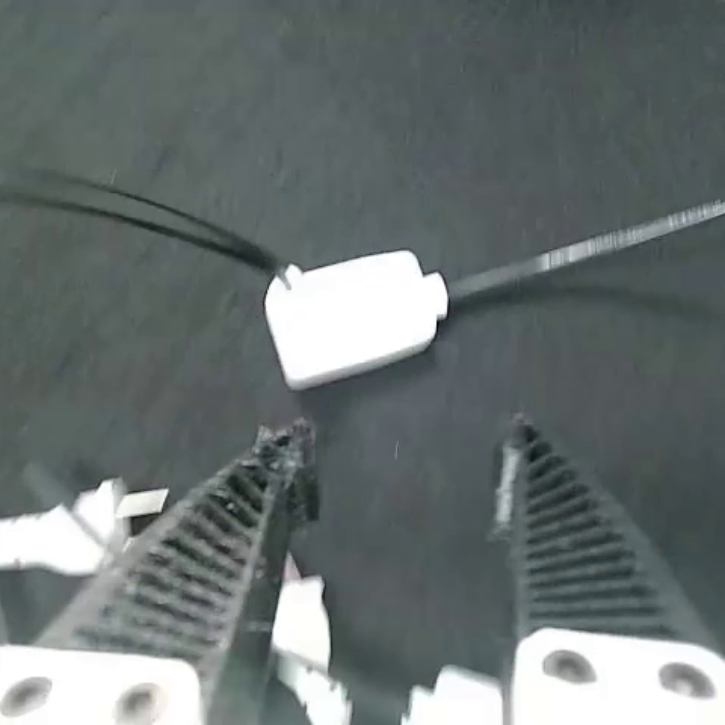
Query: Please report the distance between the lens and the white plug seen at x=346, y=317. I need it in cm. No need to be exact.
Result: Roughly 20 centimetres.
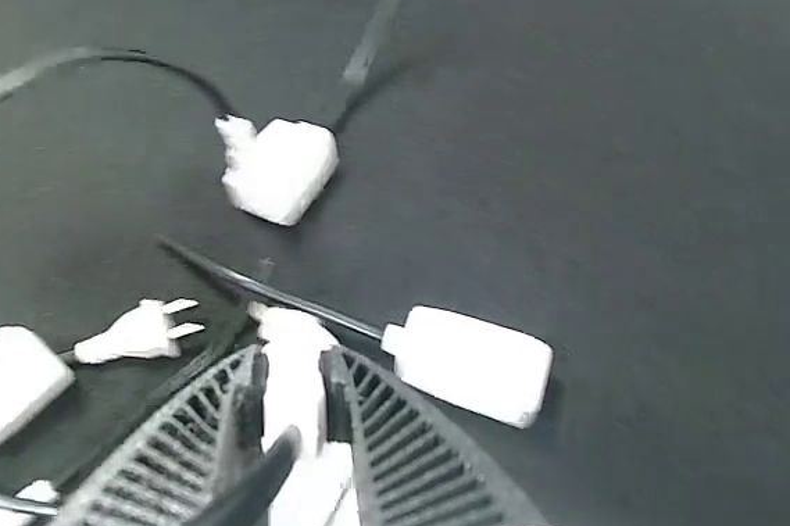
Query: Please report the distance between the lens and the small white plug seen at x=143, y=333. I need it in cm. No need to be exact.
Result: Roughly 27 centimetres.
